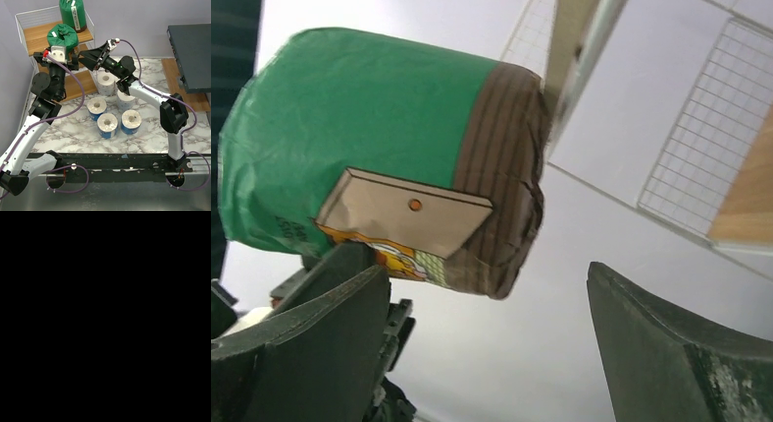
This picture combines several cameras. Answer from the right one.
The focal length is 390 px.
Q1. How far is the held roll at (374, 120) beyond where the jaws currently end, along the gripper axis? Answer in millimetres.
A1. Around 48 mm

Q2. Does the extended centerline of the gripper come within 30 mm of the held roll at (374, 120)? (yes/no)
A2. No

